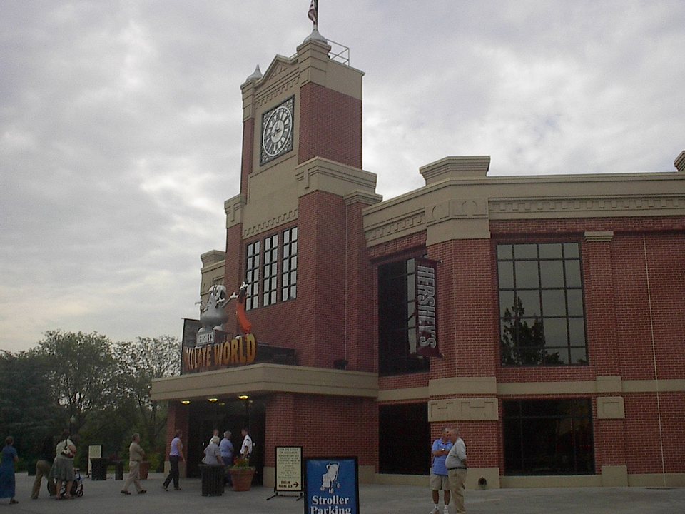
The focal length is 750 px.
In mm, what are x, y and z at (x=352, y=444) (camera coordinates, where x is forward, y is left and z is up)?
(25734, -357, -6470)

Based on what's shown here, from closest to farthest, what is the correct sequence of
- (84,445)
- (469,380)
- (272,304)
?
(469,380), (272,304), (84,445)

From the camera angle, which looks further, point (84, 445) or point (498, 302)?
point (84, 445)

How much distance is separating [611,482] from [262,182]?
17.8m

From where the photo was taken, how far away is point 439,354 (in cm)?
2334

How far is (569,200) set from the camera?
23969mm

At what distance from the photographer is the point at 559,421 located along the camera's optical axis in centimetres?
2264

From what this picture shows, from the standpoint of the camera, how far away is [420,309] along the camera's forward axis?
2336 cm

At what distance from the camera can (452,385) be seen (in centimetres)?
2286

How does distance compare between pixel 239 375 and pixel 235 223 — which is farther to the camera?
pixel 235 223

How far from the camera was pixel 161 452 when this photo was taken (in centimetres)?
4953

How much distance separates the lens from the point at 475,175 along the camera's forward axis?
25.2 m

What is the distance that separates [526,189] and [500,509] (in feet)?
37.1

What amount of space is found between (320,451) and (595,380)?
9.10 metres

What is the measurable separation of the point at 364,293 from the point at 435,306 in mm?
4122

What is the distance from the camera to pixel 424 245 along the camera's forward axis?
25656 mm

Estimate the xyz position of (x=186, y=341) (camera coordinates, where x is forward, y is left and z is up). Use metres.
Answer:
(31.22, 6.53, -3.54)

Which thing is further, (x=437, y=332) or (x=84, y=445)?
(x=84, y=445)

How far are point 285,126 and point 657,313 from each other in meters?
16.2

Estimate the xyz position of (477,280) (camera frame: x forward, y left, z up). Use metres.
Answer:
(23.50, -4.26, -0.75)

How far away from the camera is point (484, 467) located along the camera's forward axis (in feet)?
72.0

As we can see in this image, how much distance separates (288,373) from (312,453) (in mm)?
2896

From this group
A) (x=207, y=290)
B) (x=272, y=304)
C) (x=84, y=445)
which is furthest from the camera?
(x=84, y=445)
